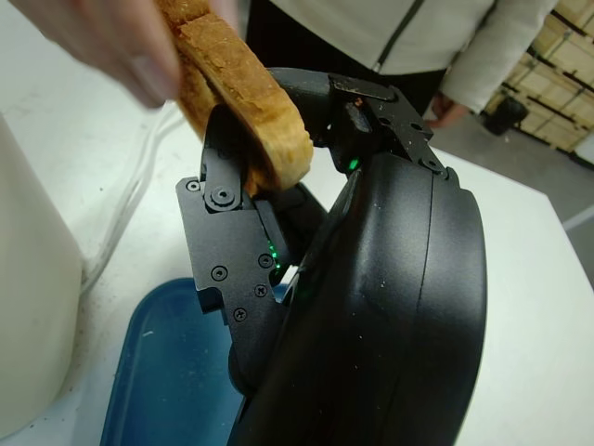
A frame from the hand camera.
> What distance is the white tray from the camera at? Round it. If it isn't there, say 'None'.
None
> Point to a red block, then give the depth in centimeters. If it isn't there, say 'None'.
None
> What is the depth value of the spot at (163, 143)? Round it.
about 30 centimetres
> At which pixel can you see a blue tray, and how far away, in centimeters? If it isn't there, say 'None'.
(168, 373), 18 centimetres
